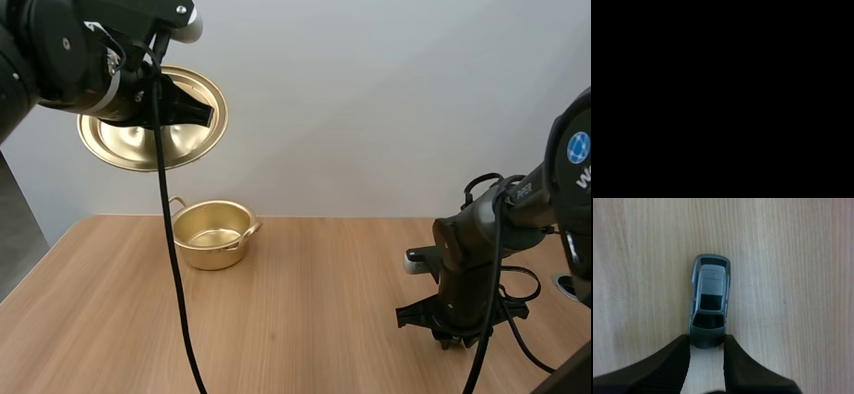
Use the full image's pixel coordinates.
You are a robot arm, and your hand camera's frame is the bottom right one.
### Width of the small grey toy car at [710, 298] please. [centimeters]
2.4cm.

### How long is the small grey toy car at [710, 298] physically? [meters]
0.069m.

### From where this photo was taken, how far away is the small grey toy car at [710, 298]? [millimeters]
105mm.

